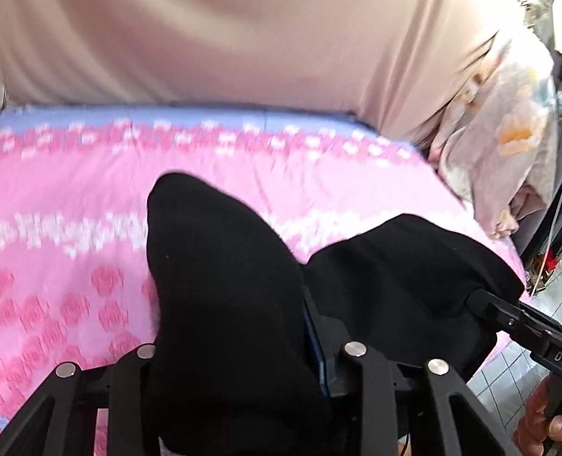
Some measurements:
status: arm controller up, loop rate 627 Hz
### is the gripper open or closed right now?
Can't tell, the cloth hides the tips

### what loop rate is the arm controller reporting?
The arm controller reports a loop rate of 627 Hz.

### Work out how far the pink rose-print sheet at (22,273) is from the camera's viewpoint. Use inches.
Depth: 8 in.

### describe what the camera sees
A black gripper is holding up black fabric in front of a bed with a pink floral sheet, with a beige upholstered headboard behind it and a patterned cloth hanging at the right.

### How far away from the viewer does the surface at (346,83) sit (inches)?
Maybe 24 in.

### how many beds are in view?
There is one bed.

### So how far away from us is the surface at (111,169) in this picture (inches)?
15 in, roughly.

### From where this photo was taken, how far away is the surface at (334,17) (inches)?
Roughly 18 in.

